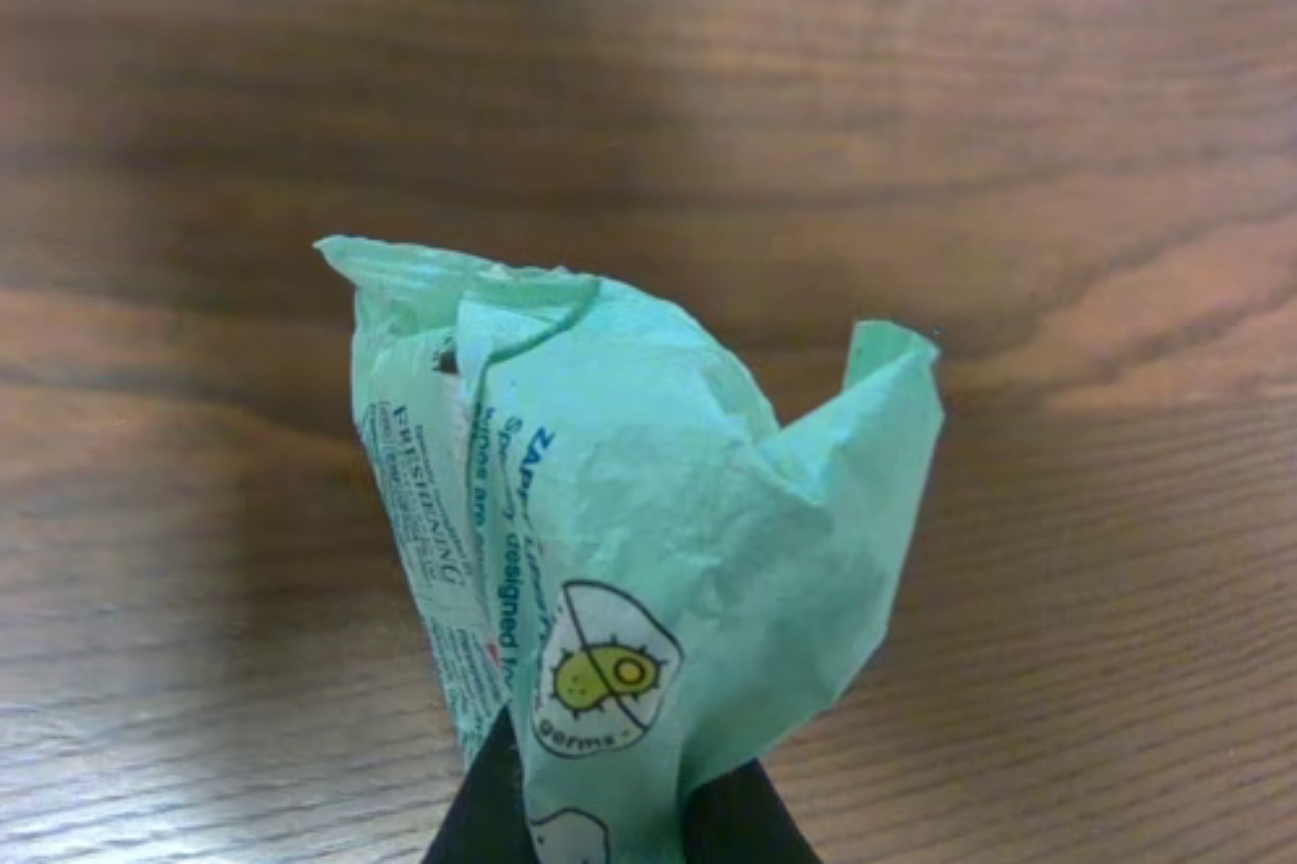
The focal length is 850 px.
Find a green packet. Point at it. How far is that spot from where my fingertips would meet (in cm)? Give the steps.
Where the fingertips would meet: pixel (590, 776), depth ~ 9.5 cm
Green packet: pixel (656, 539), depth ~ 6.8 cm
Ahead = object depth - fingertip depth = 6.8 - 9.5 = -2.7 cm
Right of the fingertips ~ 0.5 cm
Down from the fingertips ~ -2.9 cm
Straight-line distance = sqrt(ahead**2 + right**2 + down**2) = sqrt((-2.7)**2 + 0.5**2 + (-2.9)**2) = 4.0 cm
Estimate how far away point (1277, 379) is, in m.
0.23
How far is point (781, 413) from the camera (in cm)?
17.4
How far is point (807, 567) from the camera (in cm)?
7.1
